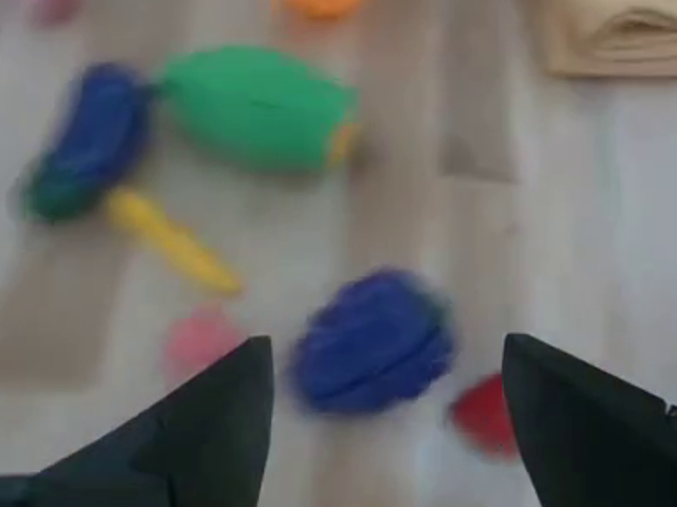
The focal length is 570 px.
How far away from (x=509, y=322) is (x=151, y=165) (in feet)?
0.570

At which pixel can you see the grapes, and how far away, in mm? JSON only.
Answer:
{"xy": [373, 341], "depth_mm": 192}

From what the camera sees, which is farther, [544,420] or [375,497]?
[375,497]

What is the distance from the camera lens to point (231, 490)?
7.7 cm

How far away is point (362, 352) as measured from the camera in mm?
193

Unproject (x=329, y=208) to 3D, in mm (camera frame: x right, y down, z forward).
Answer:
(-4, -20, 257)

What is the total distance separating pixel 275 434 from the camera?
218 millimetres

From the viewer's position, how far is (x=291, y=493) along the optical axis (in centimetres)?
21.1

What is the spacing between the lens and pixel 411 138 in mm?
274

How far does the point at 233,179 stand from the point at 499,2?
178mm

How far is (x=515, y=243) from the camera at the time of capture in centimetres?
25.6

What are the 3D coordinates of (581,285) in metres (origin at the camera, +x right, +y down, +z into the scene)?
(0.107, 0.014, 0.250)

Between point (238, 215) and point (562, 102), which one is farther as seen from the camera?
point (562, 102)

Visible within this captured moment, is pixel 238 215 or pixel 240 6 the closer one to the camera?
pixel 238 215

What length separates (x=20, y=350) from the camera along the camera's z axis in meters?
0.224

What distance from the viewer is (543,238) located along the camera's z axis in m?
0.258

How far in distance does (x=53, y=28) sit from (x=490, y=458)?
0.288 meters

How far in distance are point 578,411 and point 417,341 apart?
0.367ft
